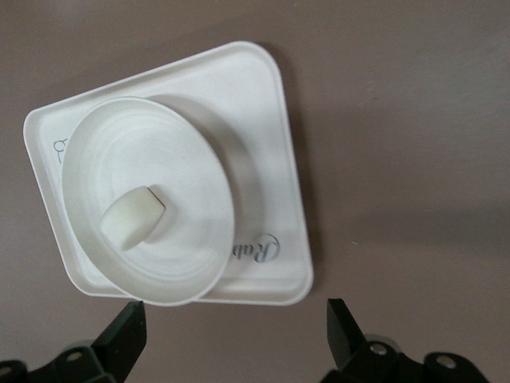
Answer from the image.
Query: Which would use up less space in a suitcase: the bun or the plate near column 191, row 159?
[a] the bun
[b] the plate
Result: a
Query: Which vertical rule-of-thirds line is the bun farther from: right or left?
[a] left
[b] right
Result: b
